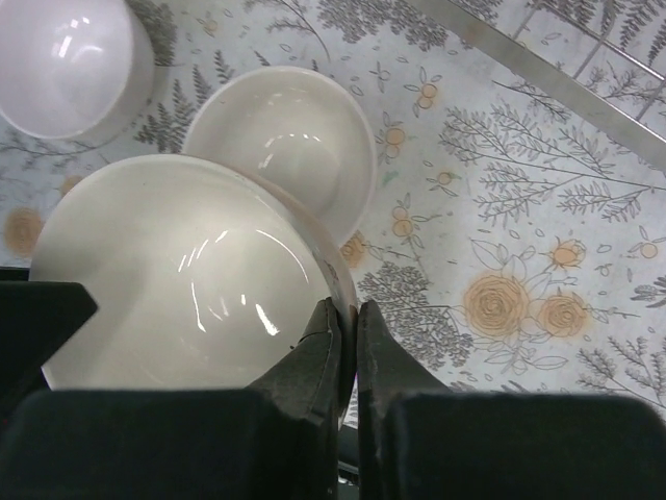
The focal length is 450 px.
1. Is the spot at (554, 268) at less than 0.49 m from the camera? Answer yes or no.
yes
2. What is the true 3D distance from the spot at (640, 69) to the spot at (131, 174)? Give it in m. Answer in a sentence.
My estimate is 0.292 m.
3. Tell me which of the spot at (131, 174) and the spot at (566, 305) sits nearer to the lens. Answer in a sentence.
The spot at (131, 174) is closest.
4. From where this photo was taken, how far away is the spot at (228, 130)? Give it in m. Tell me briefly.
0.281 m from the camera.
